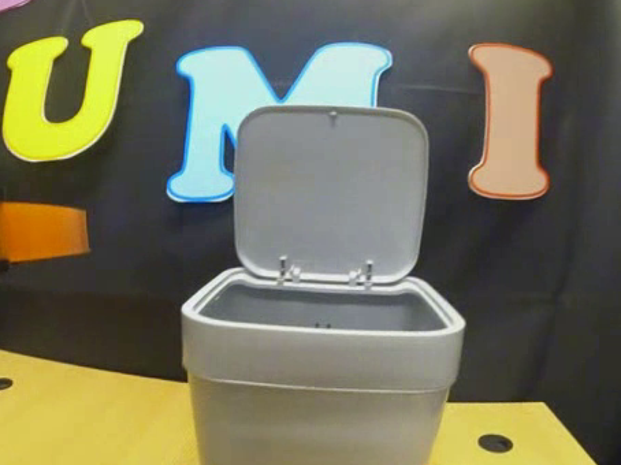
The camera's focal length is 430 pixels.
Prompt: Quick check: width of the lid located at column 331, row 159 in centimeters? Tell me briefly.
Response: 19.2 cm

